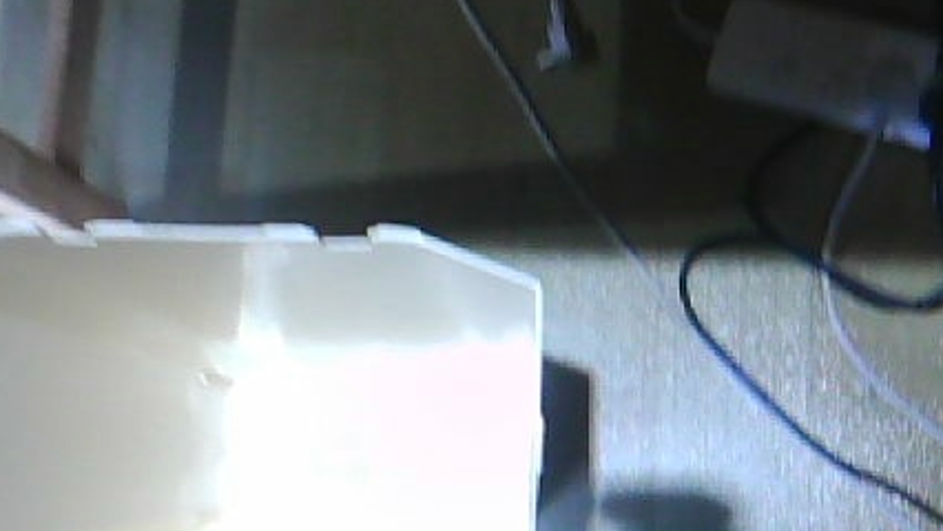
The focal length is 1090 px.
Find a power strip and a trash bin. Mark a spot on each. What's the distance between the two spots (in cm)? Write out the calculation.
Power strip: at (846, 71), depth ≈ 94.6 cm
Trash bin: at (271, 425), depth ≈ 82.2 cm
Offset across the image ≈ 56.3 cm
Depth offset = 94.6 - 82.2 = 12.4 cm
Straight-line distance = sqrt(offset across the image^2 + depth offset^2) = sqrt(56.3^2 + 12.4^2) = 57.6 cm
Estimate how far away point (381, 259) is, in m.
0.52
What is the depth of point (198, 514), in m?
0.83
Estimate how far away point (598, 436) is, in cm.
96.3
